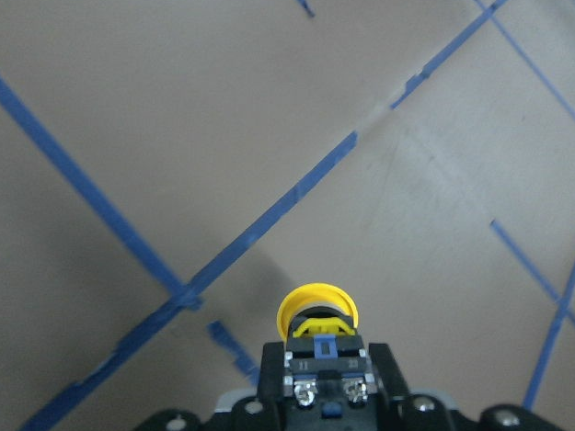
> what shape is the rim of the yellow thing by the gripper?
round, like a ring
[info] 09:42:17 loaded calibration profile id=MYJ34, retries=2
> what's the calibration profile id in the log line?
the calibration profile id is MYJ34.
> Estimate depth: point (176, 388).
9 inches.
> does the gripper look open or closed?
it looks closed
> Point (258, 258) or point (74, 275): which one is nearer the camera?
Point (74, 275).
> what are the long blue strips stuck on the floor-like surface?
they look like strips of blue tape.
> what depth is the spot located at (315, 293) at
7 inches.
> How much distance separates the camera from point (166, 311)?
9 inches.
